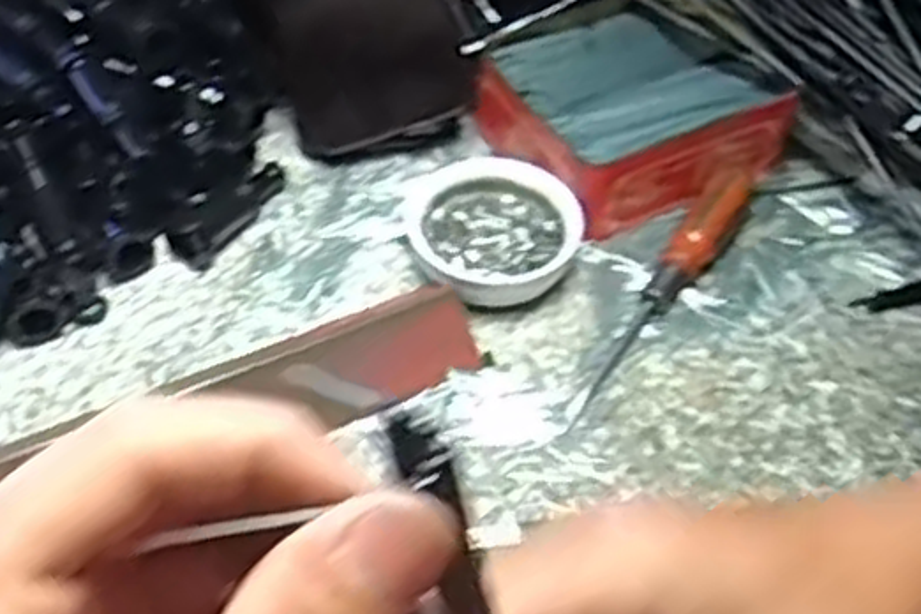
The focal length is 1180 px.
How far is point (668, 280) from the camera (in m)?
0.486
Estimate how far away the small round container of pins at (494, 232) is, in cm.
51.6
